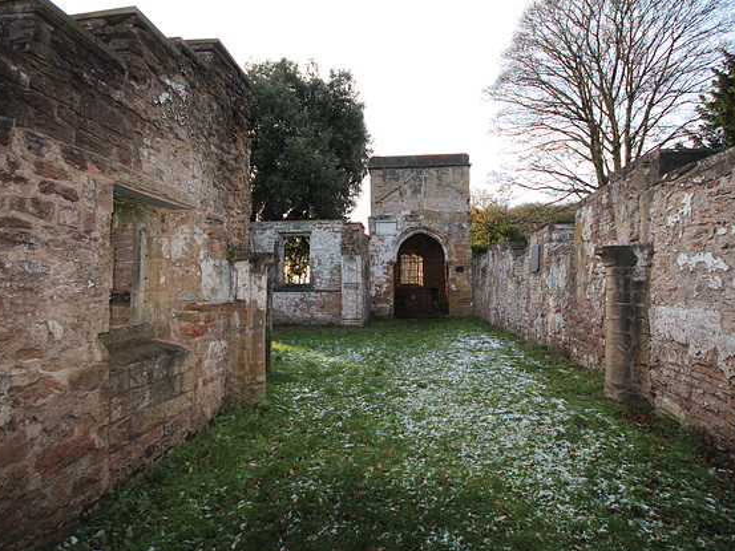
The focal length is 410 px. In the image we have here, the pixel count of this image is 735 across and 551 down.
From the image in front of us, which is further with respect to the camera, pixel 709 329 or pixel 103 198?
pixel 709 329

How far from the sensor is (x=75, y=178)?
2.72 meters

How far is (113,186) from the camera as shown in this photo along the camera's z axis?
3.18 meters

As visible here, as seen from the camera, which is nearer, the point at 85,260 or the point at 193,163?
the point at 85,260

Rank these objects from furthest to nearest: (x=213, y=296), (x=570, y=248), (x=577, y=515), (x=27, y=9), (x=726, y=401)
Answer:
1. (x=570, y=248)
2. (x=213, y=296)
3. (x=726, y=401)
4. (x=577, y=515)
5. (x=27, y=9)

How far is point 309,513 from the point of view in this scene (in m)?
2.97

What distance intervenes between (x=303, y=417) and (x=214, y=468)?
4.85ft

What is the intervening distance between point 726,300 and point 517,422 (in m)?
2.32

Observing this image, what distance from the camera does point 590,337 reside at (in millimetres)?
6687

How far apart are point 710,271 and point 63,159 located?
210 inches

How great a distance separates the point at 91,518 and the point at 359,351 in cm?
721

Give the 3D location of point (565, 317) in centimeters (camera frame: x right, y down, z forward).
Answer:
(378, 81, 784)

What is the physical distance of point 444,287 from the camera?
2289cm

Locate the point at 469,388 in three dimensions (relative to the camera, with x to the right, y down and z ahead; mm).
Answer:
(1547, 1710, 6213)

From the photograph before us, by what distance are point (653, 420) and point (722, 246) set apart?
203 centimetres

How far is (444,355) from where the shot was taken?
900 cm

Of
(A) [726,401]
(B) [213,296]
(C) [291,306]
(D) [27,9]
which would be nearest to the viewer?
(D) [27,9]

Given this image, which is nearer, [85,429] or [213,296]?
[85,429]

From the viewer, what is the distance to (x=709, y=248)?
3.81 meters

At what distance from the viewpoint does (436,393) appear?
19.7 ft

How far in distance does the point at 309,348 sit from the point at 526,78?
1239 centimetres

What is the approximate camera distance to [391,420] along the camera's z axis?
4913 mm

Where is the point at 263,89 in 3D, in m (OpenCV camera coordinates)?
(-4.93, -8.84, 19.29)
